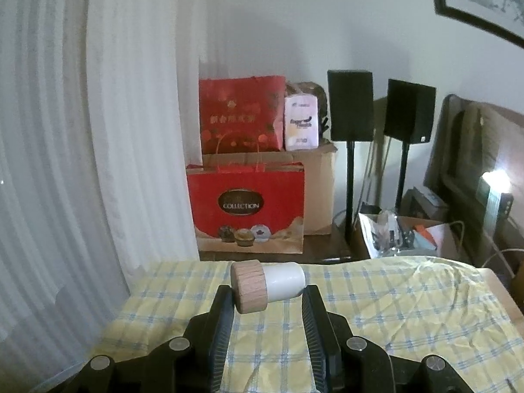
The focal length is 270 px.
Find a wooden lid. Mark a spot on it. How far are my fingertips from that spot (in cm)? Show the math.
Where the fingertips would meet: at (266, 295), depth ≈ 13.1 cm
Wooden lid: at (248, 280), depth ≈ 11.3 cm
Ahead = object depth - fingertip depth = 11.3 - 13.1 = -1.8 cm
Right of the fingertips ≈ -0.8 cm
Down from the fingertips ≈ -1.1 cm
Total distance = sqrt(ahead^2 + right^2 + down^2) = sqrt((-1.8)^2 + (-0.8)^2 + (-1.1)^2) = 2.3 cm
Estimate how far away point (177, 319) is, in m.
0.31
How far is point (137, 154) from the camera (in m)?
0.41
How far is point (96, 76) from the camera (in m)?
0.28
